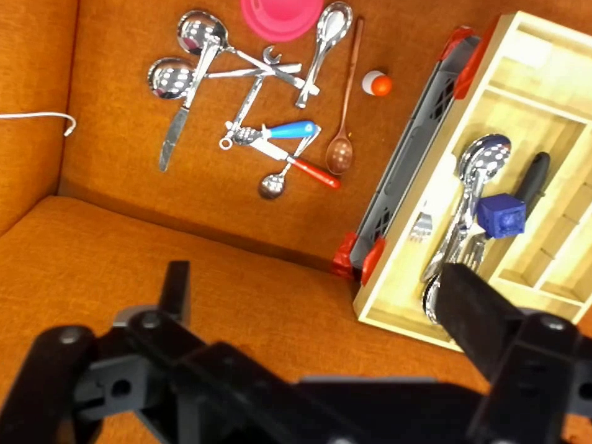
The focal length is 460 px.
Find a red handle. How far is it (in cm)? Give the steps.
Position in the image: (299, 163)
Opposite edges: (294, 161), (339, 186)
Span in the image = √((339 − 294)² + (186 − 161)²) = 51 px
Actual span ≈ 8.9 cm
Distance from the camera = focal length × actual span / span in the image = 460 × 8.9 / 51 = 80.3 cm
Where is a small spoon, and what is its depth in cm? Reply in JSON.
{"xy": [272, 185], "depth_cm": 78.7}
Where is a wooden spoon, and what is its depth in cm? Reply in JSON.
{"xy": [340, 149], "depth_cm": 74.9}
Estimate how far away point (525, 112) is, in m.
0.602
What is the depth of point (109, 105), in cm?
75.4
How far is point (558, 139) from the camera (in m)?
0.614
